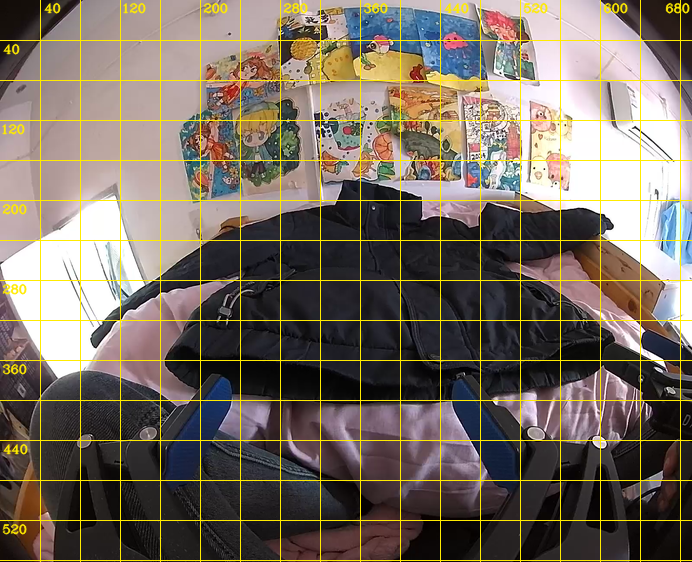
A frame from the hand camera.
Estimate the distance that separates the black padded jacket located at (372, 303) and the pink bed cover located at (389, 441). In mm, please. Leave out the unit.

131

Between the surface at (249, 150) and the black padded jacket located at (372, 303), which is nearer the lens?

black padded jacket located at (372, 303)

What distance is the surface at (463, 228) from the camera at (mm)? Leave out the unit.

657

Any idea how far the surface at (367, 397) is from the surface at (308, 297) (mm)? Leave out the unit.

109

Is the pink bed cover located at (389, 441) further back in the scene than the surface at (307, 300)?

no

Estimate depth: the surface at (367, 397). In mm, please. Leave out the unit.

219

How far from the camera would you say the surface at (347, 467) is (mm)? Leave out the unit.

213

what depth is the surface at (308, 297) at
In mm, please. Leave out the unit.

256

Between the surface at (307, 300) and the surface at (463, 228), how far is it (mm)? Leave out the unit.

581

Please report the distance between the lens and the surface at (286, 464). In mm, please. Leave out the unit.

196

